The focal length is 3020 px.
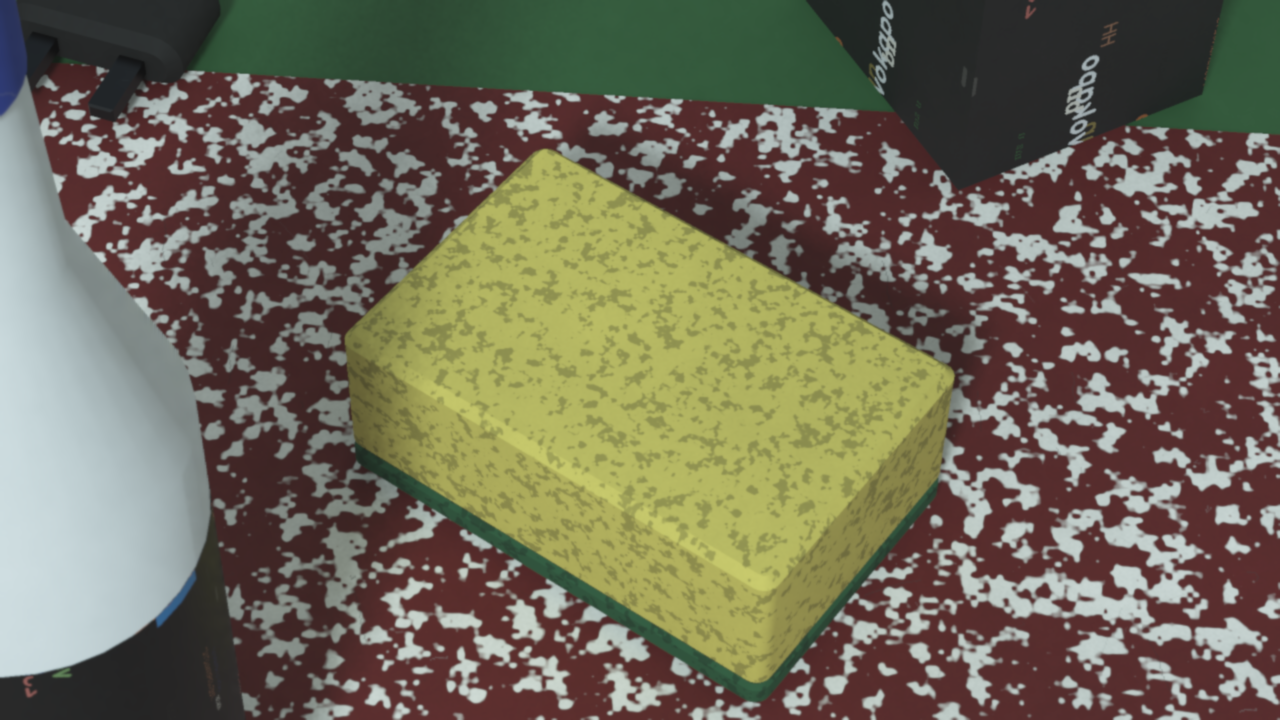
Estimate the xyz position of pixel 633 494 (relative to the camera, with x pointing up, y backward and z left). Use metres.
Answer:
(-0.026, -0.575, 0.001)

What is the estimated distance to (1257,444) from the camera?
63.7cm

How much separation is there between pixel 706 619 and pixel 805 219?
0.415 feet

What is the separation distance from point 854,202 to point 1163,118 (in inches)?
3.07

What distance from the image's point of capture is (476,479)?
23.70 inches

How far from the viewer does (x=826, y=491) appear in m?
0.576

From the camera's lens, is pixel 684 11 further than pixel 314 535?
Yes

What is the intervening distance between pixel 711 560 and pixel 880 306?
0.112 m

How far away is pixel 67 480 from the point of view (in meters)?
0.436

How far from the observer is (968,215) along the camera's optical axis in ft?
2.221

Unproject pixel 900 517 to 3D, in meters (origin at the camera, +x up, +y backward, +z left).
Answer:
(-0.032, -0.611, -0.053)

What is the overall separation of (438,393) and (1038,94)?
0.536 feet

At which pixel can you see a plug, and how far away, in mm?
[116, 41], 690 mm

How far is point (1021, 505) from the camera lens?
0.626 metres

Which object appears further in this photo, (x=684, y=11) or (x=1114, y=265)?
(x=684, y=11)

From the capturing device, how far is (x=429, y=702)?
1.944ft

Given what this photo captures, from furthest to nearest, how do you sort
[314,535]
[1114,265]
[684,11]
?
[684,11] > [1114,265] > [314,535]

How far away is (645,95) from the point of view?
0.700m
